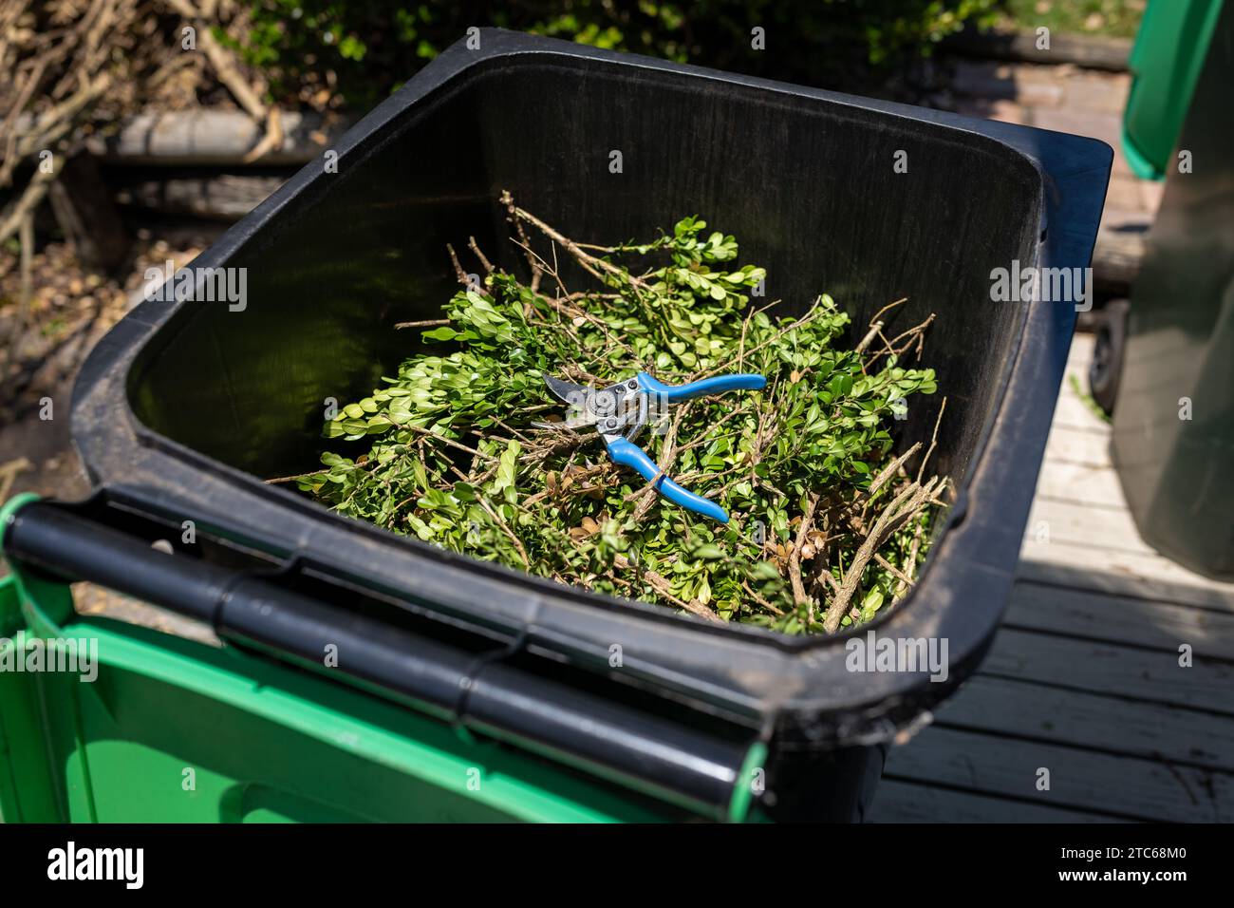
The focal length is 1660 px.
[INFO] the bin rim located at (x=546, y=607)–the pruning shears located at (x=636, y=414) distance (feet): 1.3
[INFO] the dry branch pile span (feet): 1.5
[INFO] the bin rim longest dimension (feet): 1.9
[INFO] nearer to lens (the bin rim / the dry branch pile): bin rim
